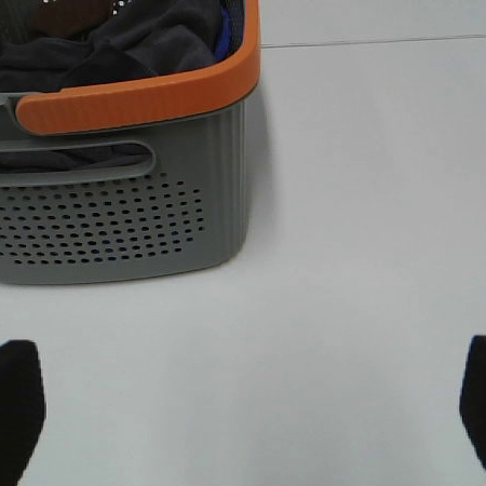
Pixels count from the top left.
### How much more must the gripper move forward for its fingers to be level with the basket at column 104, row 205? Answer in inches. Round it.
10 in.

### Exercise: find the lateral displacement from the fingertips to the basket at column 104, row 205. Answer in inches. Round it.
4 in left.

